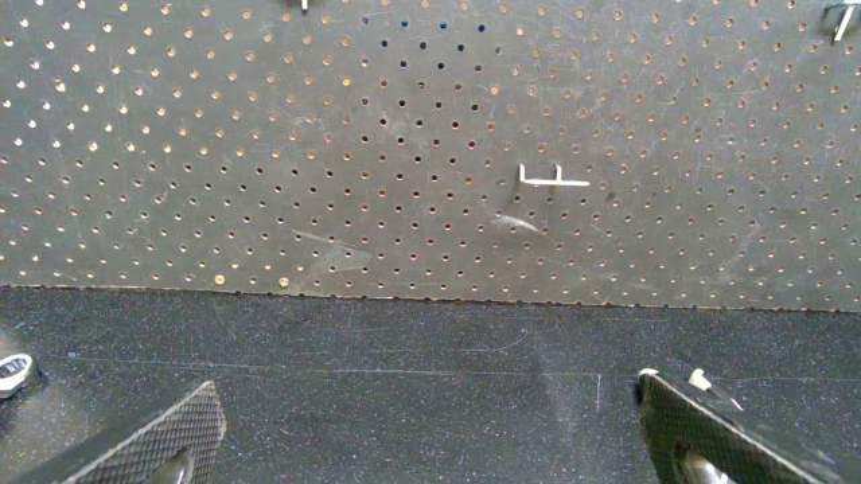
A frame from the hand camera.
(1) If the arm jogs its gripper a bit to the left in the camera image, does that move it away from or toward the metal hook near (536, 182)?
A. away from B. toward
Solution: A
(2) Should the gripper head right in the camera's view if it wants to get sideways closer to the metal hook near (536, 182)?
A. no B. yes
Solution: B
